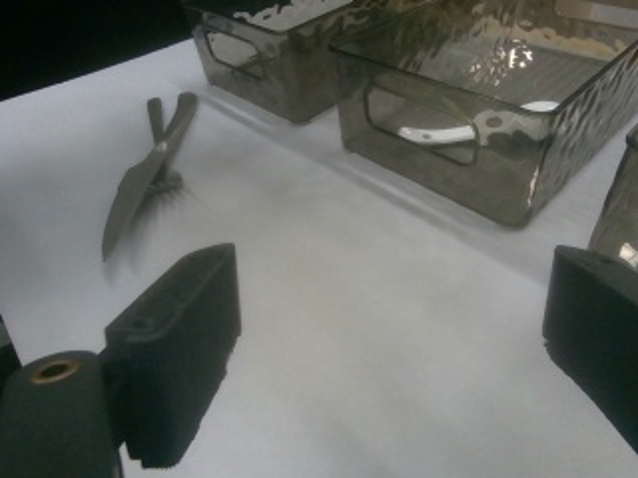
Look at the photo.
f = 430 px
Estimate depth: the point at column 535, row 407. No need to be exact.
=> 17 cm.
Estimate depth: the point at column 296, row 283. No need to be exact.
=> 24 cm.
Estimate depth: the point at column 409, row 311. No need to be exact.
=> 22 cm.
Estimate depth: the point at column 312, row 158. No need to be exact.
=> 33 cm.
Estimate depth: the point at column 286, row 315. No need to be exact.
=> 23 cm.
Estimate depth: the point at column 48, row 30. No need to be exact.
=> 62 cm.
